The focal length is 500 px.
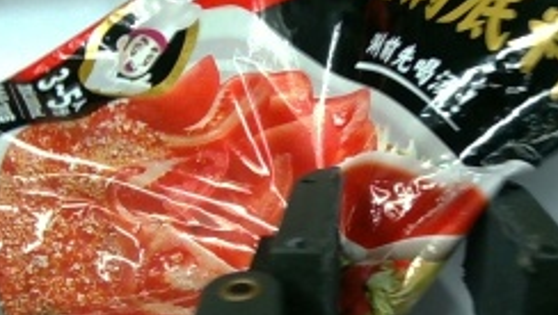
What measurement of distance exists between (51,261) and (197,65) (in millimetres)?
71

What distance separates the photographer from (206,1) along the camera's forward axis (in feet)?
0.57

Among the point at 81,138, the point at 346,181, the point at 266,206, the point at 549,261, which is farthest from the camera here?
the point at 81,138

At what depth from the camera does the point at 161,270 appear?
12.1 cm

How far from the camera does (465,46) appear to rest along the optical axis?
9.8cm

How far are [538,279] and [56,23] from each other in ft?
0.81

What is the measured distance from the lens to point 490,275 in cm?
7.7

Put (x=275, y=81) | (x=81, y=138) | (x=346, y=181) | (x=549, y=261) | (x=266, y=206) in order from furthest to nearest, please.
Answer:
1. (x=81, y=138)
2. (x=275, y=81)
3. (x=266, y=206)
4. (x=346, y=181)
5. (x=549, y=261)

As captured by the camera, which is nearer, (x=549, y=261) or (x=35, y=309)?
(x=549, y=261)

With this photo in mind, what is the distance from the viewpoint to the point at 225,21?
0.554 feet

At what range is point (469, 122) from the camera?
0.293 feet

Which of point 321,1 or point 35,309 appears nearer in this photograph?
point 35,309

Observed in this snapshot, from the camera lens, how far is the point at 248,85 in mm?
148

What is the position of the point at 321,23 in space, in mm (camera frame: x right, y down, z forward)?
(12, -38, 143)

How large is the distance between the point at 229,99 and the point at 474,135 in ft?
0.27

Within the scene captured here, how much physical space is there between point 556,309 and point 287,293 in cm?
3.9

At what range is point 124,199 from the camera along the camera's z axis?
14.5 cm

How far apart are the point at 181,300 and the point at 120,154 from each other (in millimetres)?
65

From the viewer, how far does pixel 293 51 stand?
0.469 feet

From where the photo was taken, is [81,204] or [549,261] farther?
[81,204]

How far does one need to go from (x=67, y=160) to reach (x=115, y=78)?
0.03 meters

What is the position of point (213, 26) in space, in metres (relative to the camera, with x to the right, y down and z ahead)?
(-0.020, -0.043, 0.170)

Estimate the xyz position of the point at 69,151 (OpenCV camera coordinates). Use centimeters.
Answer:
(-6.5, -0.2, 17.0)
